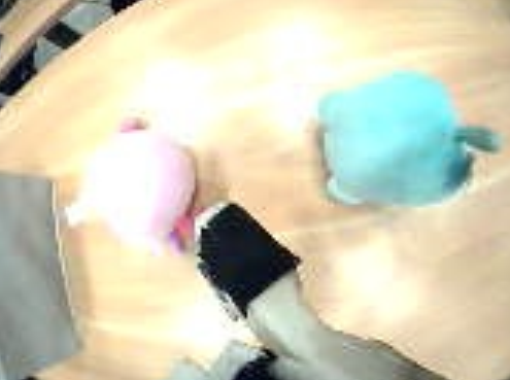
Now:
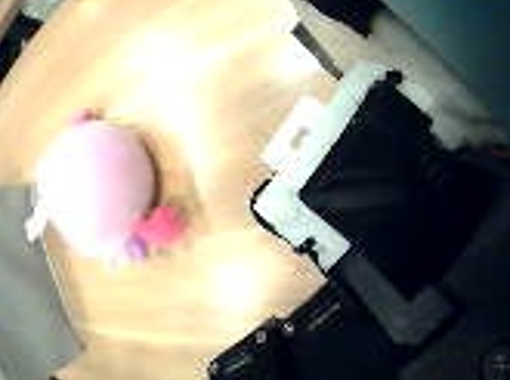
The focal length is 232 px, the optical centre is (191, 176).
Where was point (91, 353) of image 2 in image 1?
[87, 353]
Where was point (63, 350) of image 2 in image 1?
[60, 345]
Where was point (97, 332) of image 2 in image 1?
[101, 330]
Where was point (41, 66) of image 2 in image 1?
[81, 72]
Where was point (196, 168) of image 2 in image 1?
[229, 181]
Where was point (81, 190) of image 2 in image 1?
[141, 184]
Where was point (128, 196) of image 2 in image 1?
[175, 196]
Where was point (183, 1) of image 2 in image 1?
[232, 43]
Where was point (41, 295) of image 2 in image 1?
[48, 287]
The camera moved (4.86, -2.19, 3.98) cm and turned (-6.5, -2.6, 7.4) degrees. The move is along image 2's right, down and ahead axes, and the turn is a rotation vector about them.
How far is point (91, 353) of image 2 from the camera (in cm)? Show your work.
Match in image 1: (87, 353)
Lens distortion: too large to triangulate
Depth ≈ 33.3 cm
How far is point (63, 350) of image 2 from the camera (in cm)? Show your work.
Match in image 1: (60, 345)
Lens distortion: too large to triangulate
Depth ≈ 29.6 cm
